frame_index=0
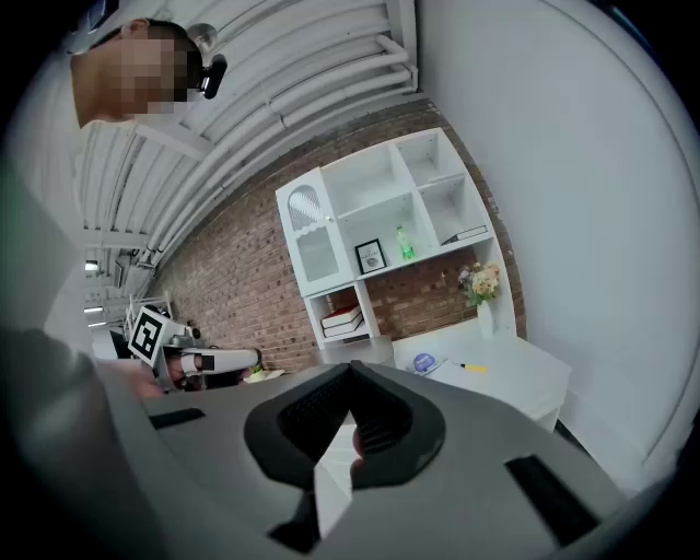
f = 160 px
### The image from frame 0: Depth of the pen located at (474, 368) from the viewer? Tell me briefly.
Somewhere near 556 mm.

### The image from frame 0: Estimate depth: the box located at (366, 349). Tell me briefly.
702 mm or so.

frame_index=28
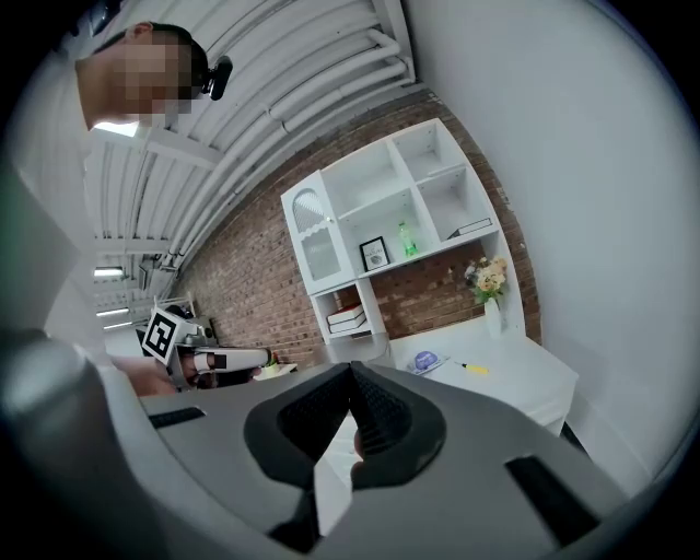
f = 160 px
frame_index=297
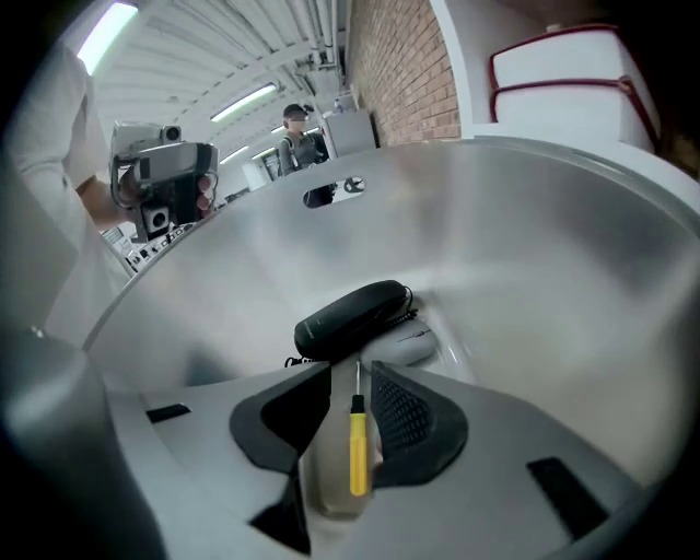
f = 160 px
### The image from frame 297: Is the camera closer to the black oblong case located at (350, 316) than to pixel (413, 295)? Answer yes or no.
Yes.

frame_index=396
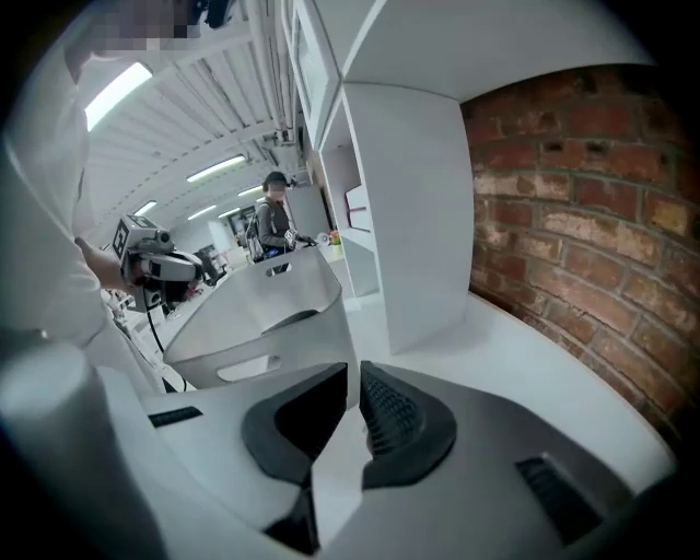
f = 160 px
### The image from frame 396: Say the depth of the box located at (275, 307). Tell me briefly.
Estimated at 492 mm.

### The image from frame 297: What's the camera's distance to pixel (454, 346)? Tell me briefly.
206 mm from the camera.

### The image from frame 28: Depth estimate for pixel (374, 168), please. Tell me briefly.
Pixel (374, 168) sits about 908 mm away.

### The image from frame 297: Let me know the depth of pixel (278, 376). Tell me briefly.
Close to 76 mm.

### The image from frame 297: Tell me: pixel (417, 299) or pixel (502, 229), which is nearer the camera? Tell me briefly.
Pixel (502, 229) is closest.

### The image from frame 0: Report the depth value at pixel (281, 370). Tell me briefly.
Approximately 1298 mm.

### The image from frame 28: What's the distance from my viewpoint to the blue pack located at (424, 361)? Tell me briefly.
Depth: 688 mm.

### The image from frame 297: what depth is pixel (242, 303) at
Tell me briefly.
171 mm, roughly.

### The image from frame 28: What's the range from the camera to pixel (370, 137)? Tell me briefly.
I'd say 1010 mm.

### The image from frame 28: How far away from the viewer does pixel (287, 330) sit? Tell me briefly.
Looks like 1409 mm.

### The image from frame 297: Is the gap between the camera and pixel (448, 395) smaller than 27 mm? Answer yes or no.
No.

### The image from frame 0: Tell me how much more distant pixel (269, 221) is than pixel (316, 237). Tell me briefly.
448 mm, approximately.

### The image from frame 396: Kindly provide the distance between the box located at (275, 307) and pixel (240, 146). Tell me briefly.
Just about 3575 mm.

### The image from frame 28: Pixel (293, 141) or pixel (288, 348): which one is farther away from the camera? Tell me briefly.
Pixel (288, 348) is farther.

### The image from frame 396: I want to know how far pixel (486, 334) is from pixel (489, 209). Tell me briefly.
About 293 mm.

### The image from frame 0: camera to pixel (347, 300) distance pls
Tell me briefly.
1115 mm, roughly.

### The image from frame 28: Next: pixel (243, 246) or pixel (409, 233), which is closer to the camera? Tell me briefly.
Pixel (409, 233) is nearer the lens.

